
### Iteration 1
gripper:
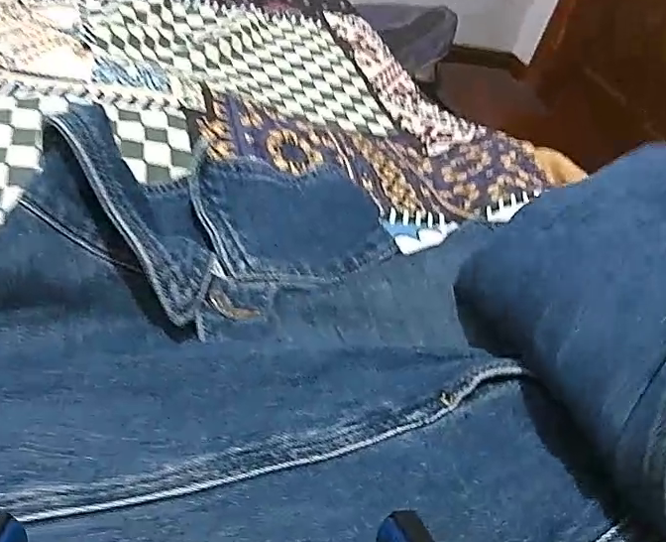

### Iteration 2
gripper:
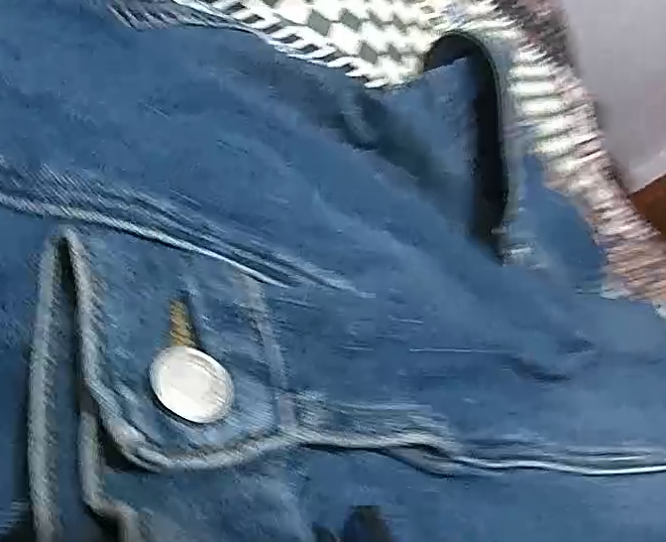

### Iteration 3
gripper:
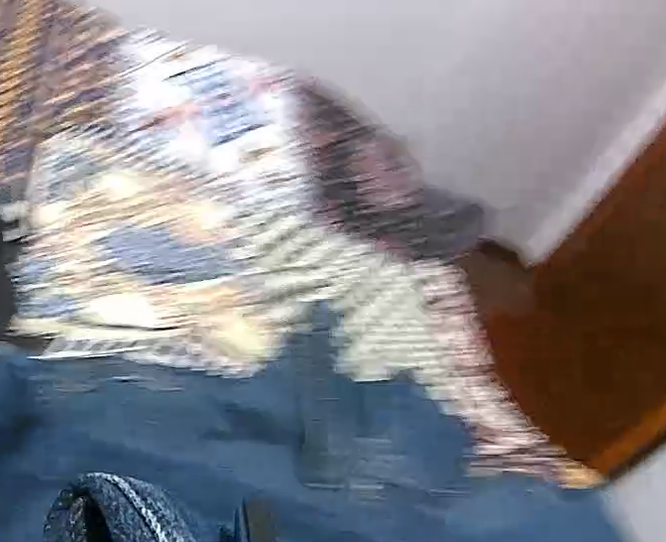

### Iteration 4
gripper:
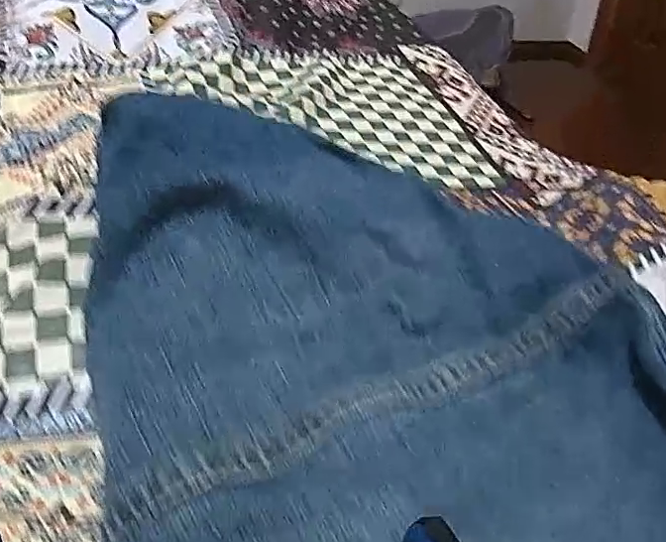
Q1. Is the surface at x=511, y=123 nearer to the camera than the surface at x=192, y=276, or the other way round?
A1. surface at x=192, y=276

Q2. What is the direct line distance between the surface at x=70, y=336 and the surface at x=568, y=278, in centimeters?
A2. 20

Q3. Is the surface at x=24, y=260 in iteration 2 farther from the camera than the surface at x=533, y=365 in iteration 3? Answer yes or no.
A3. No.

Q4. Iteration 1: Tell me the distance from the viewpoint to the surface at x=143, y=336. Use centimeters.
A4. 23

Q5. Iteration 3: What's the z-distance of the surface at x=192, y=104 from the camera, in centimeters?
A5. 54

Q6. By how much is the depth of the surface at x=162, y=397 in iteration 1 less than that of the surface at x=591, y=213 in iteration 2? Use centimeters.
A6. 34

